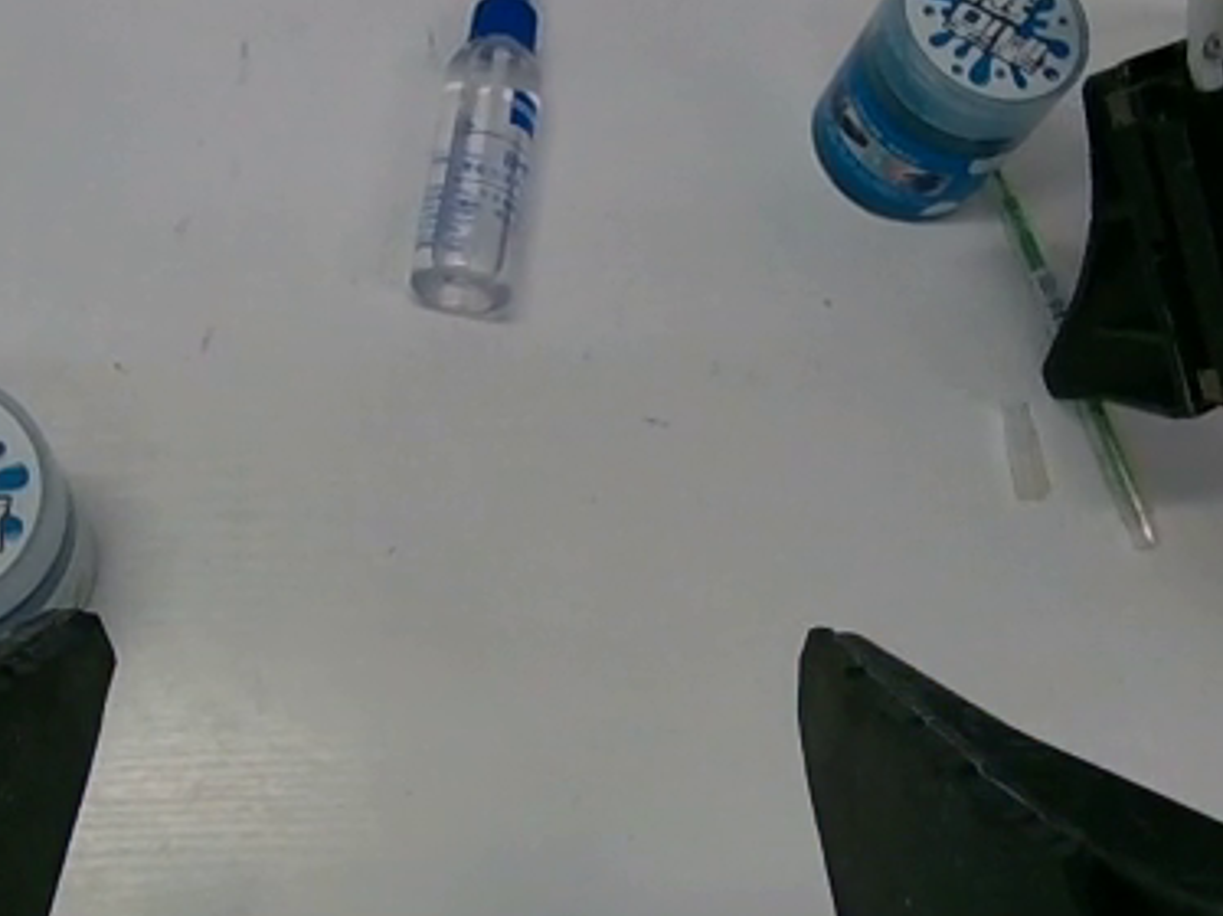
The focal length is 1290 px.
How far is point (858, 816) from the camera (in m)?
0.124
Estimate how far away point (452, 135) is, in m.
0.400
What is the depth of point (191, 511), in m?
0.379
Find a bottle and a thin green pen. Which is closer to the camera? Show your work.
Bottle: at (465, 266), depth ≈ 38.7 cm
Thin green pen: at (1110, 453), depth ≈ 42.9 cm
Depths: 38.7 < 42.9
Closer: bottle
